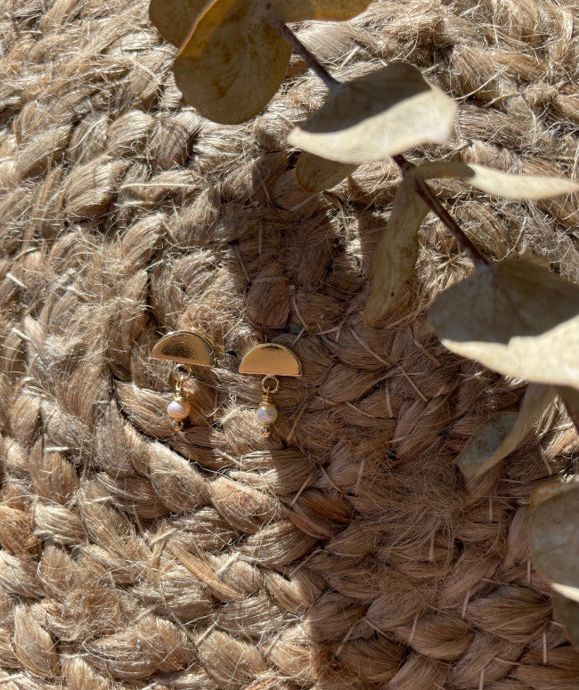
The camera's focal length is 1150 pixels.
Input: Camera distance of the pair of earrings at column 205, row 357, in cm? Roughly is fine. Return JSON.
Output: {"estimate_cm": 28}
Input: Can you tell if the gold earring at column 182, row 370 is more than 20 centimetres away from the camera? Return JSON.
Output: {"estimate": true}
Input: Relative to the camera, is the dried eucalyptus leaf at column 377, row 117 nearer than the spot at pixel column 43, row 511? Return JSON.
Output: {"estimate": true}
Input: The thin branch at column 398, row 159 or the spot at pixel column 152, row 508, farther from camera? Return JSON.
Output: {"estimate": "spot at pixel column 152, row 508"}
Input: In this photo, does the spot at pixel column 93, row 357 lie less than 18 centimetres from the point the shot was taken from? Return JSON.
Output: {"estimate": false}
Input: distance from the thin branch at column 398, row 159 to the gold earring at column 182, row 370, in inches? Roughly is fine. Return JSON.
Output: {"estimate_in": 3}
